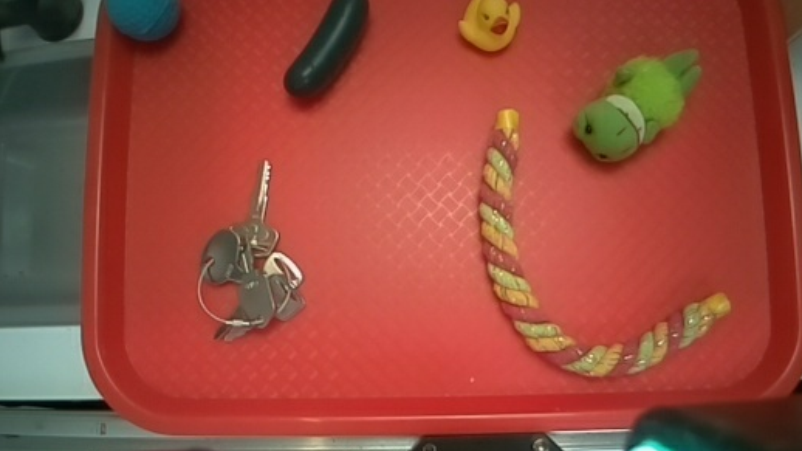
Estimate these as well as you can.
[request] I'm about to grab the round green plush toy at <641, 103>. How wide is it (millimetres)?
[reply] approximately 40 mm
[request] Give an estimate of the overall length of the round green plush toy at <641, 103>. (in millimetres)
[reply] approximately 81 mm
